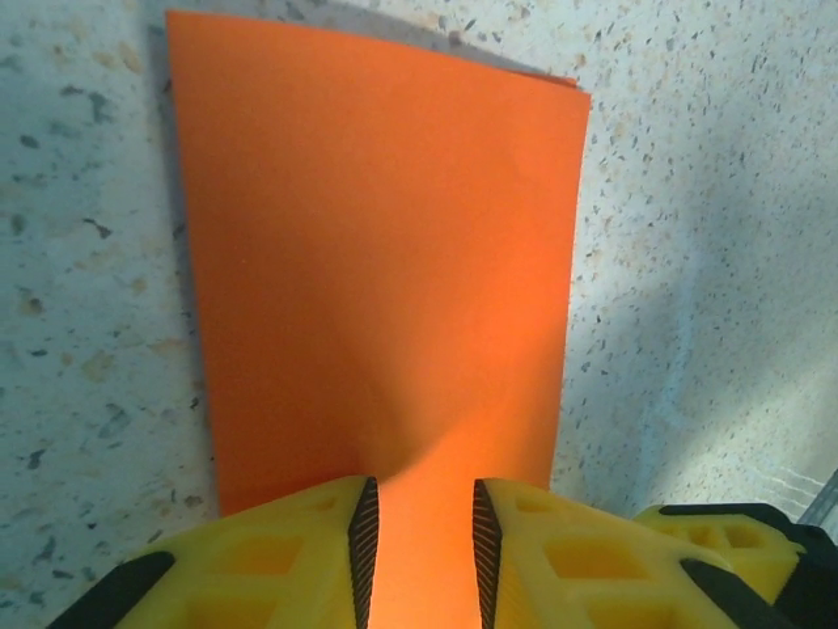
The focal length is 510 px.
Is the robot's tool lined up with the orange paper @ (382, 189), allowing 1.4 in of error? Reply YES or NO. NO
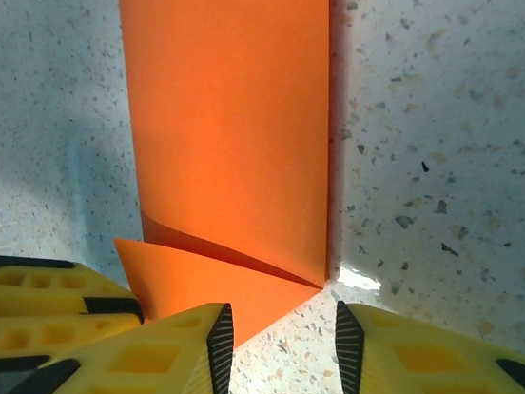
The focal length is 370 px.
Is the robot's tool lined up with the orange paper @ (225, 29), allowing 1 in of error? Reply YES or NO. NO
